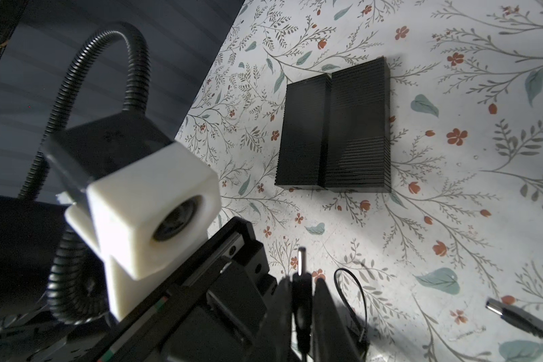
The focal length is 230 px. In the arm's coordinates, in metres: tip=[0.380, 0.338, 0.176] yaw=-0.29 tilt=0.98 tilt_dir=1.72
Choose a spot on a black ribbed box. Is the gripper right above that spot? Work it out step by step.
Black ribbed box: at (304, 139)
Where the gripper would land: (388, 270)
Gap right in the image ≈ -0.077 m
Gap up in the image ≈ 0.142 m
Image right, in the arm's axes = (cos(yaw), sin(yaw)) = (cos(-0.29), sin(-0.29)) = (0.958, -0.286)
Image up, in the arm's axes = (-sin(yaw), cos(yaw)) = (0.286, 0.958)
Move = gap right × image right + gap up × image up = -0.077 × (0.958, -0.286) + 0.142 × (0.286, 0.958) = (-0.033, 0.158) m
Goal = tip + move = (0.380, 0.338) + (-0.033, 0.158) = (0.347, 0.496) m
Distance to move = √((-0.033)² + 0.158²) = 0.161 m
Lined up (within 0.02 m)? 0.161 ≥ 0.02, so no
